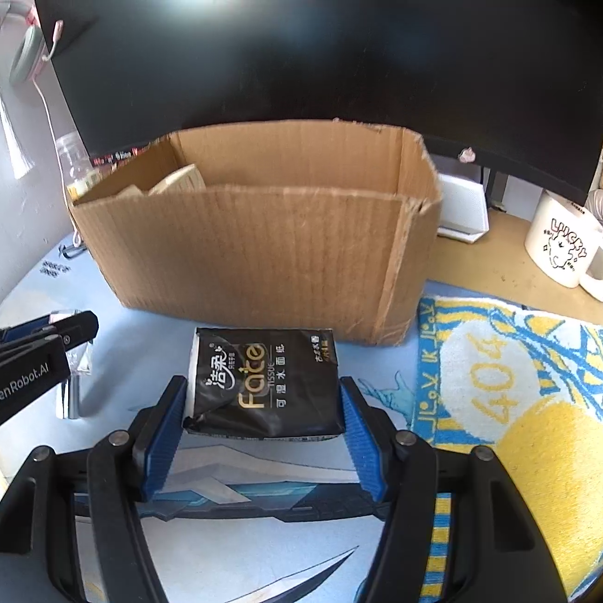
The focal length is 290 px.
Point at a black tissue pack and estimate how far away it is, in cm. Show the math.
Location: (258, 367)
Edge pixels: (192, 383), (338, 385)
Size in pixels = sqrt((338 - 192)**2 + (385 - 383)**2) = 146 px
Actual size ~ 5.8 cm
Depth = focal length * actual size / size in pixels = 290 * 5.8 / 146 = 11.5 cm
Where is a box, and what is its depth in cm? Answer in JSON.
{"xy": [254, 250], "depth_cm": 13.4}
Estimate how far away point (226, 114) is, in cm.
22.6
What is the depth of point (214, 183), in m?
0.281
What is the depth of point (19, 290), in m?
0.295
